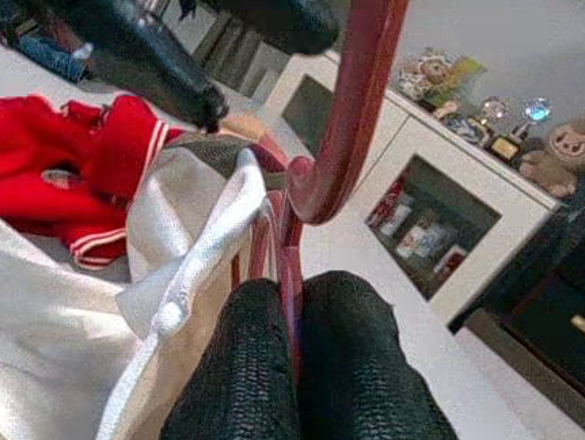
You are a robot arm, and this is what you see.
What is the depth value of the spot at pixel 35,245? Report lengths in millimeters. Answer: 363 mm
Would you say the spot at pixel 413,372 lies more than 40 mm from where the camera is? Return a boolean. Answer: True
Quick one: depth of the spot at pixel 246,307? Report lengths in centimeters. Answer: 8 cm
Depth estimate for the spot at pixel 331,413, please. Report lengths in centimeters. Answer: 6 cm
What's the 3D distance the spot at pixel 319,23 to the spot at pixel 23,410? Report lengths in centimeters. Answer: 19 cm
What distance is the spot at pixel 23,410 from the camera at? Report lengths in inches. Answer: 9 in
